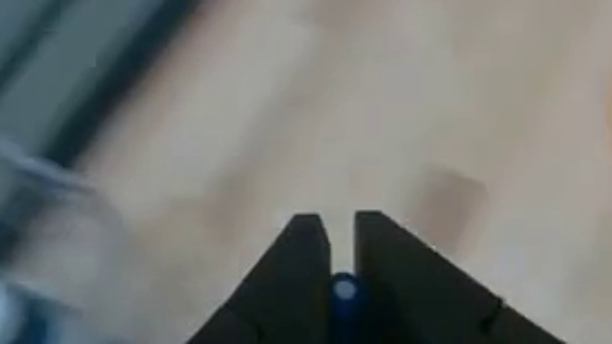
How far into the scene is the point at (555, 23), counting from the camera? Roughly is fine. Reply in plain English.
About 36 cm from the camera.

Estimate how far from the lens the point at (266, 128) is. Roughly is fine. Reply in plain English.
Somewhere near 39 cm.

Give the 3D distance separating the point at (550, 300) and the point at (240, 202). Roughly is fine. Reply in plain English.
Around 16 cm.

From where this photo was taken, how far away is the point at (215, 287)? Roughly is fine. Reply in plain English.
That's 36 cm.

the depth at the point at (320, 182)? Roughly is fine. Reply in plain English.
36 cm.

How far from the camera would you say the point at (447, 10) is? Roughly is fine. Reply in plain English.
I'd estimate 39 cm.

Is the point at (240, 202) at less than 20 cm from the camera?
Nope.

